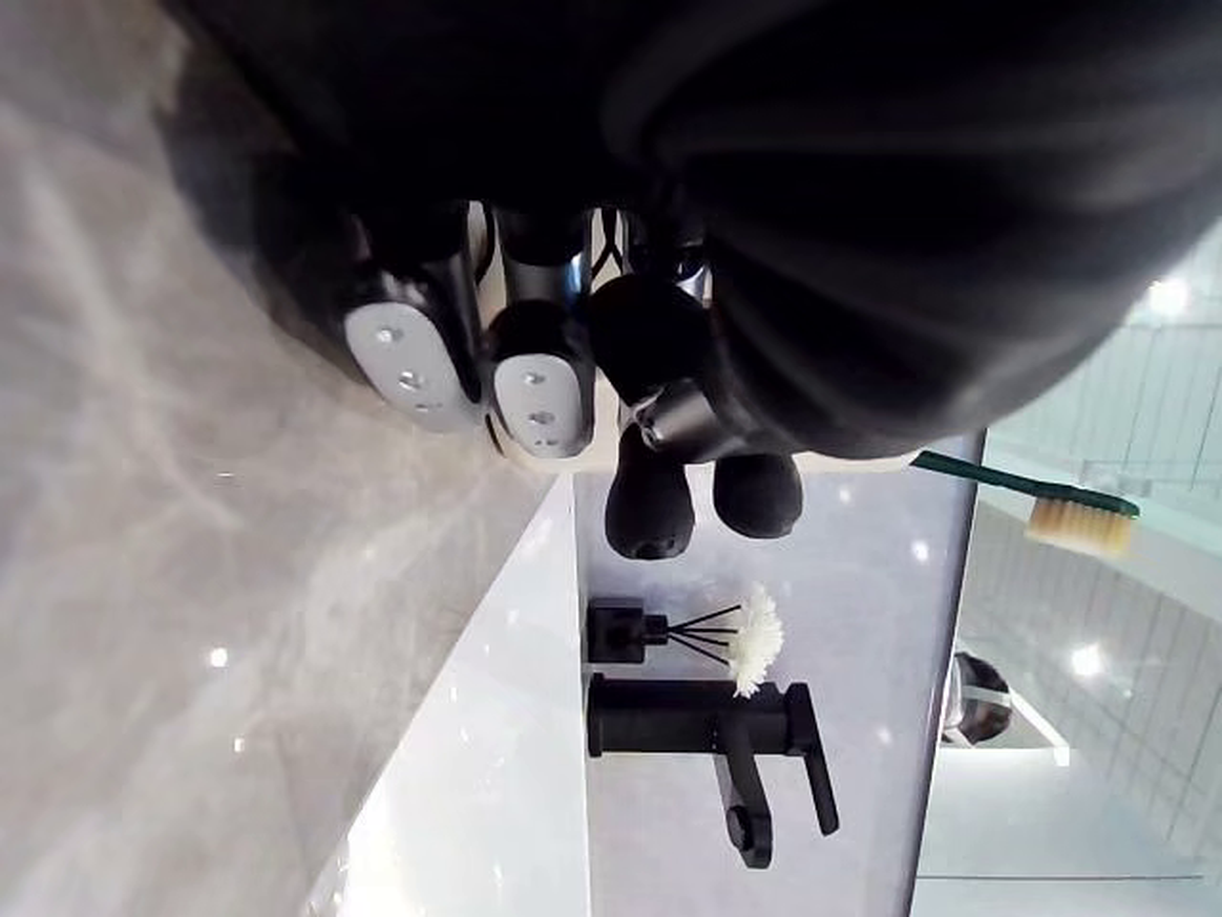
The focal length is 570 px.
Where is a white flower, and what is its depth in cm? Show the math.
Position in the image: (753, 648)
Edge pixels: (735, 634), (777, 651)
Size in the image = √((777 - 735)² + (651 - 634)²) = 45 px
Actual size ≈ 3.0 cm
Distance = focal length · actual size / size in the image = 570 · 3.0 / 45 = 38.0 cm
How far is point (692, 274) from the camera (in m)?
0.099
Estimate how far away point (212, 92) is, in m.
0.062
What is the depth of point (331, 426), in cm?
9.4
